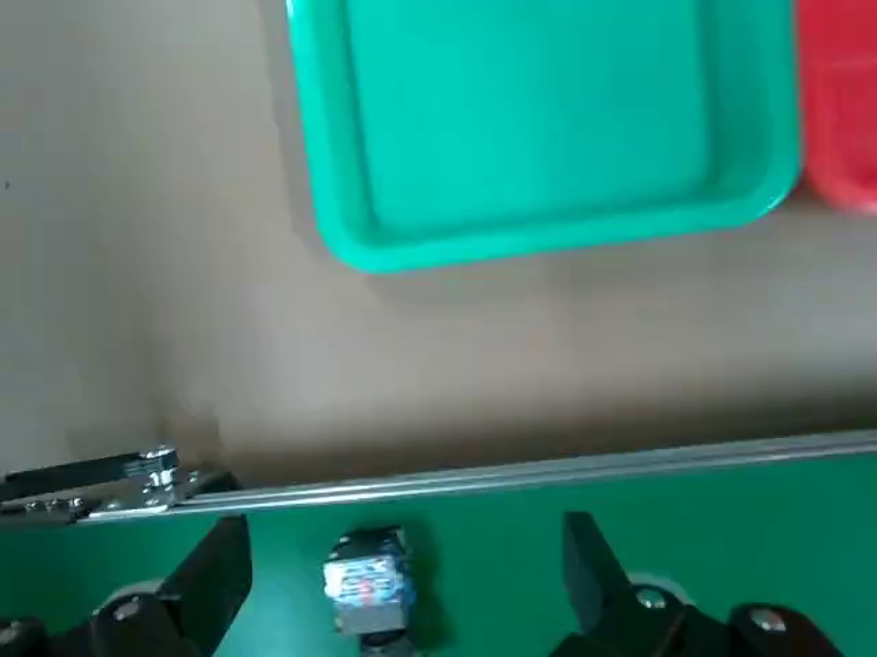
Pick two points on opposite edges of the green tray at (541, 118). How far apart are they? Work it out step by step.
Real size ≈ 27.1 cm
Edges: (304, 136), (799, 136)
Apparent size = 799 - 304 = 495 px
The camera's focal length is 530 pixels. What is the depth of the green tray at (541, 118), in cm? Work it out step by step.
Depth = focal length * real size / apparent size = 530 * 27.1 / 495 = 29.0 cm
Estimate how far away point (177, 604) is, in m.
0.105
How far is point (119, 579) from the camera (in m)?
0.305
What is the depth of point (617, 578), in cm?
10.4
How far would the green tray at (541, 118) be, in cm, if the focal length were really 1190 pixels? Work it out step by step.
Depth = focal length * real size / apparent size = 1190 * 27.1 / 495 = 65.1 cm
